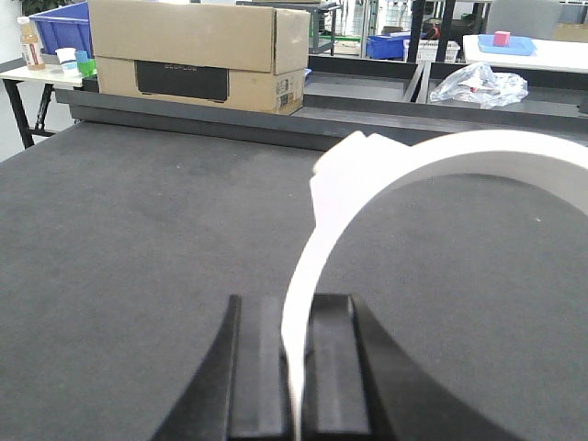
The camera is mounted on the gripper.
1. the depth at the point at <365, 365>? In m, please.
That's 0.086m.
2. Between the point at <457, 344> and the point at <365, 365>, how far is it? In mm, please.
approx 519mm
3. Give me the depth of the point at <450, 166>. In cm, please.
Approximately 12.6cm.
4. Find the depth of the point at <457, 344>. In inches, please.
It's roughly 21.7in from the lens.
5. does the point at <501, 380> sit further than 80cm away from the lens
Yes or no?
no
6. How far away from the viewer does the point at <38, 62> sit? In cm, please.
About 175.2cm from the camera.
